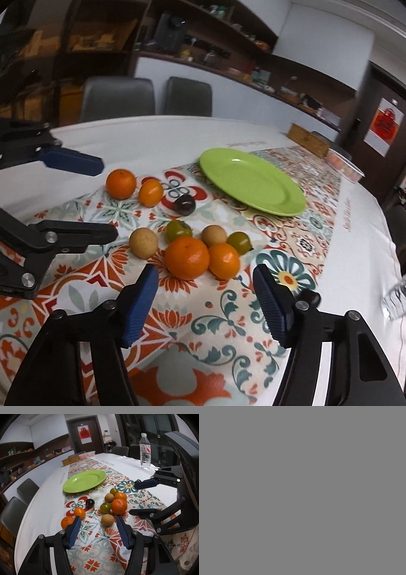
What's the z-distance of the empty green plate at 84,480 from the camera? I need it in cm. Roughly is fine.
Roughly 37 cm from the viewpoint.
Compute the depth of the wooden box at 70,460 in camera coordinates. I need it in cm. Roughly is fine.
The wooden box at 70,460 sits about 97 cm away.
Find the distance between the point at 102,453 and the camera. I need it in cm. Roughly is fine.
115 cm.
